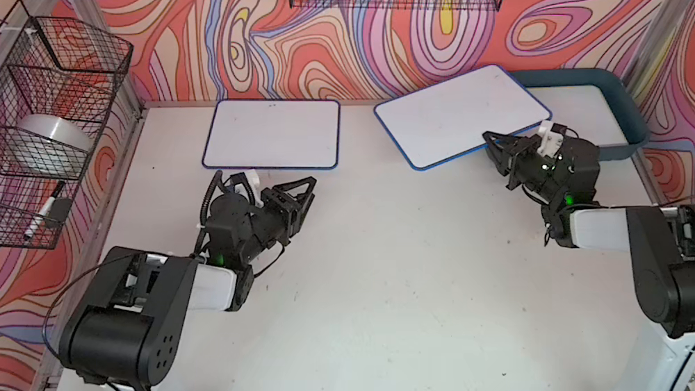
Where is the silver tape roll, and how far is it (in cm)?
(58, 145), 70.7 cm
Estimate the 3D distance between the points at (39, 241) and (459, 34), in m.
0.88
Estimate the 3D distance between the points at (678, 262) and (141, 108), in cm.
114.2
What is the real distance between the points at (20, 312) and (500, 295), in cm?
81.9
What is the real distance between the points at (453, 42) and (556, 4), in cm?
22.6
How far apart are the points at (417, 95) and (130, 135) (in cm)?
69.2
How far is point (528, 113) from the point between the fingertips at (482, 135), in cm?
13.5
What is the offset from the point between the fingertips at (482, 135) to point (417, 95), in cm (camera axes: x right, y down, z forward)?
-10.9, -8.7, 11.2
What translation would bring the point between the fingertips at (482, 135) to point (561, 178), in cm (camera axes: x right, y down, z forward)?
8.6, 7.4, -15.6
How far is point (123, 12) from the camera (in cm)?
106.4
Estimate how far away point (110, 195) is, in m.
1.11
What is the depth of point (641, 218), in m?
0.56
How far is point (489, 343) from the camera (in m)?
0.87
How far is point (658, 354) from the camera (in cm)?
57.0
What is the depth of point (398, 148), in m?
0.97
